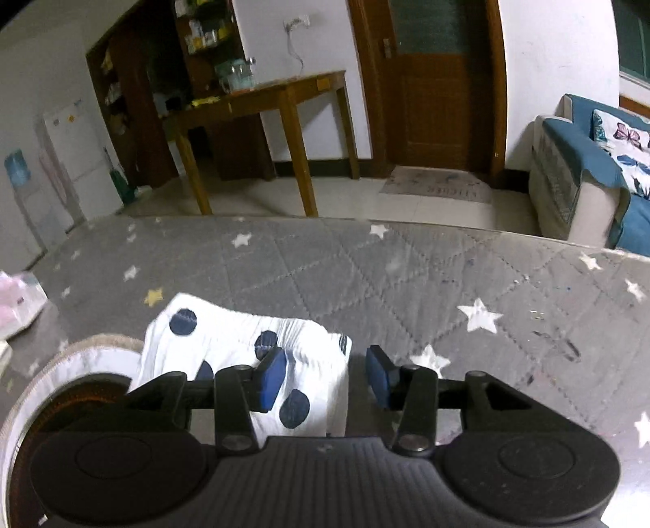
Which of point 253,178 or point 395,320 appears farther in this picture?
point 253,178

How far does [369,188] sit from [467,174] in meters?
0.688

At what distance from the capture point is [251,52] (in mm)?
1602

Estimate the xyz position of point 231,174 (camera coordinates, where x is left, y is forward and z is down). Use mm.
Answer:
(830, 2457, -950)

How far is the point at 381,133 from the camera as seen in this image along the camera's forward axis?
1.745 metres

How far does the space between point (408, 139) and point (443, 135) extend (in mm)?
241

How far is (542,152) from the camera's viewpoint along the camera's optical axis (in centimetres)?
110.6

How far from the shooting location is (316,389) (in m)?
0.134

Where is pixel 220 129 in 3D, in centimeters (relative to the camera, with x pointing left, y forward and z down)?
(86.5, 215.3, -125.8)

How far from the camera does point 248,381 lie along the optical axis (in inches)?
3.74

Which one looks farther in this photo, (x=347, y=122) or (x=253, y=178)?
(x=253, y=178)

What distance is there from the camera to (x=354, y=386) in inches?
5.67

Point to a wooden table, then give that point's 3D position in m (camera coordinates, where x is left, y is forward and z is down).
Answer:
[290,122], at (0.150, 1.145, -0.679)

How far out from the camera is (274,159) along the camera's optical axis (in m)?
2.172

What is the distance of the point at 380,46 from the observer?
4.769 ft

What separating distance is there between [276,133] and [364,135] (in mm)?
667

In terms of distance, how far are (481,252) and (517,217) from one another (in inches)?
57.92

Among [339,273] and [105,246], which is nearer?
[339,273]
